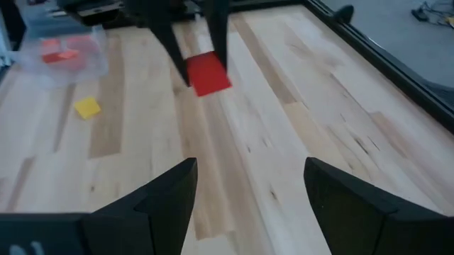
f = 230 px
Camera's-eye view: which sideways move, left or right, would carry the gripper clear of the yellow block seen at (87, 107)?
Right

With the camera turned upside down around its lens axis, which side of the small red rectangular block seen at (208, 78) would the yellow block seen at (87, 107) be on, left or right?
Right

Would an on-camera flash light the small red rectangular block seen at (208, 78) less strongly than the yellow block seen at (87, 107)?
No

